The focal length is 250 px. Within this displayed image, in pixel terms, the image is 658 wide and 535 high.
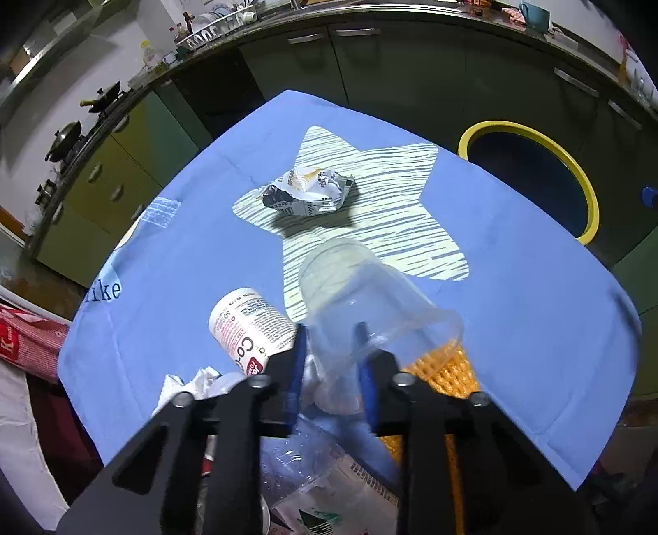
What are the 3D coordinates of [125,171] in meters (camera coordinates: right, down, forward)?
(-1.250, -0.620, 1.110)

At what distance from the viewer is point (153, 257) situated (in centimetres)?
25.8

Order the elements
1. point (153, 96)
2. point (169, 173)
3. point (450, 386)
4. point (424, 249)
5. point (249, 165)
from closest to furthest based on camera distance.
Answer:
point (450, 386)
point (424, 249)
point (249, 165)
point (153, 96)
point (169, 173)

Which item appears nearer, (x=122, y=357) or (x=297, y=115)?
(x=122, y=357)

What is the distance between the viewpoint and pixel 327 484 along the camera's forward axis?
91 mm

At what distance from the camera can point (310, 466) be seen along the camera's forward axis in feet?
0.327

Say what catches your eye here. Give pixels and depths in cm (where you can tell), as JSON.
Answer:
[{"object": "white pill bottle", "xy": [251, 325], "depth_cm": 14.6}, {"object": "orange foam net", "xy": [448, 371]}, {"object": "blue tablecloth", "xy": [535, 313], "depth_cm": 14.1}, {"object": "crumpled wrapper", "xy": [309, 191], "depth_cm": 19.5}, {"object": "clear plastic cup", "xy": [370, 305]}]

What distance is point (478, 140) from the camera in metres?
0.292

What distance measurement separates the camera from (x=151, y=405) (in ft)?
0.611

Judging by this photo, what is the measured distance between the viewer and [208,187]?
0.893 ft

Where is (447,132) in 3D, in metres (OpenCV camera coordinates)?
(0.398, -0.461, 0.678)

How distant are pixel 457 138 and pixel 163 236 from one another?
2.809 feet

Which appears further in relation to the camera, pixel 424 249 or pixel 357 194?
pixel 357 194

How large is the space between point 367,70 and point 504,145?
21.27 inches

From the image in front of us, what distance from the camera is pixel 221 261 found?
0.750ft

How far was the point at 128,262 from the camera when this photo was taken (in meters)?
0.262

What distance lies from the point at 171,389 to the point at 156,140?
170.7 cm

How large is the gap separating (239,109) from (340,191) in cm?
118.6
